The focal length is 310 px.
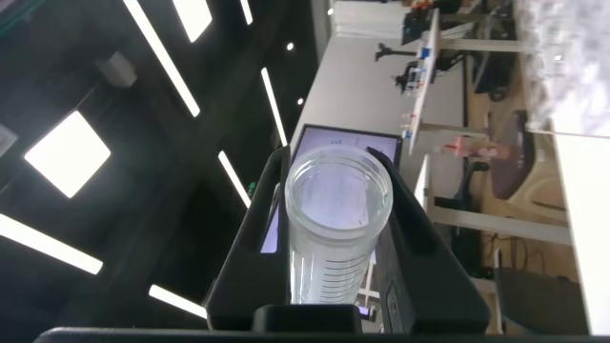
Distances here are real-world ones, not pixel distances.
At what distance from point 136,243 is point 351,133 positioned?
9.017 ft

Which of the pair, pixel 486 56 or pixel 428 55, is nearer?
pixel 428 55

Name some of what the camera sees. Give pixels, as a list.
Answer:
- tube (335, 229)

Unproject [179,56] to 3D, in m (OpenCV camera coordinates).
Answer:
(-1.376, -1.306, 3.512)

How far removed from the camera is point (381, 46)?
119.00 inches

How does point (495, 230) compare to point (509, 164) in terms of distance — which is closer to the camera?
point (509, 164)

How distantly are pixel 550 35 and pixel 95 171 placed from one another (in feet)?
9.519

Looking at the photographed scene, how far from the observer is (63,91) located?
8.372ft

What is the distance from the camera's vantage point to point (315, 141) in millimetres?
3484

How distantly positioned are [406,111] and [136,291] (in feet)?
12.734

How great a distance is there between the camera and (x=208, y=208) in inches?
171.90

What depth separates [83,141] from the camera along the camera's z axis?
7.664 ft

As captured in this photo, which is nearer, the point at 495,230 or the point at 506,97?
the point at 495,230

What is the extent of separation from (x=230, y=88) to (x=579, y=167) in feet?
14.096

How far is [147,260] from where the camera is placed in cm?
367.7

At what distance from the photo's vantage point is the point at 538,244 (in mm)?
1730

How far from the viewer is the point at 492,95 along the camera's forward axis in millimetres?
2798

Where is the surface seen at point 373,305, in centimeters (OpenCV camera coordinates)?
(41.2, 75.7, 172.2)
